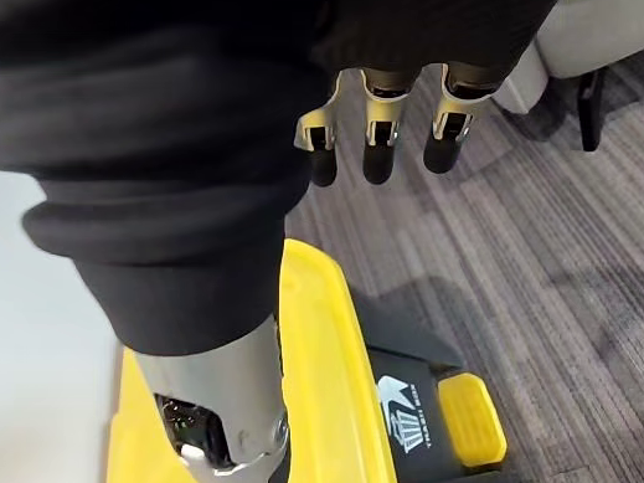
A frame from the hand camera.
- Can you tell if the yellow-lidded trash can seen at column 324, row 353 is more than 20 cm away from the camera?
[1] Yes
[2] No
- [1]
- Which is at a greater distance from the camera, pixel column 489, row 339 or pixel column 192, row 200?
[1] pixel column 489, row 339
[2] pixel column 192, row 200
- [1]
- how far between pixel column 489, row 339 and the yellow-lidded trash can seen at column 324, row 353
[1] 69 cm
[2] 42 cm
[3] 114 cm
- [2]
